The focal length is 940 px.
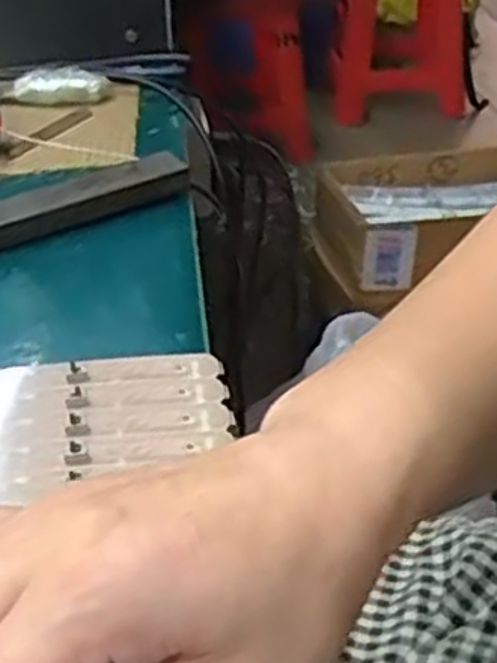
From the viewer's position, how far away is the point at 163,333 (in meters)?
0.433

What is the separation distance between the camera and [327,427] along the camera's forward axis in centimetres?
25.3

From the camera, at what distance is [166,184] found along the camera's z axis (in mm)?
563

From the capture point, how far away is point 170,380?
39.5cm

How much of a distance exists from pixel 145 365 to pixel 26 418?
5.8 cm

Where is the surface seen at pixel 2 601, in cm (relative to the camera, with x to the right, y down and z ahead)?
(-5.7, 6.2, 21.1)

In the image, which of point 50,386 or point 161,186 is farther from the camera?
point 161,186

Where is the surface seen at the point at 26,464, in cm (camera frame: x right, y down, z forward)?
(-8.4, 5.0, 34.8)

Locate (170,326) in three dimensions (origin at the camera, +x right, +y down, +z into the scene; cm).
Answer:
(-3.7, -0.2, 43.8)

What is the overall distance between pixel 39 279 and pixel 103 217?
0.247 ft

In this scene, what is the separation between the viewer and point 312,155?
9.177 ft

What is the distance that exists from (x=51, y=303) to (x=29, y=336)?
3.8 cm

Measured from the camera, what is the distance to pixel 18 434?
1.192 ft

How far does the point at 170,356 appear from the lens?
1.339ft

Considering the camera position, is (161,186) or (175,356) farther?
(161,186)

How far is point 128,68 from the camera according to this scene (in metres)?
0.787

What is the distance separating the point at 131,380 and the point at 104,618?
20.1cm

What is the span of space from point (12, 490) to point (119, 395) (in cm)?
6.5

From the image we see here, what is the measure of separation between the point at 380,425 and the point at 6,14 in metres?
0.661

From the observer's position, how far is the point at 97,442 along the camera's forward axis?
1.178 ft
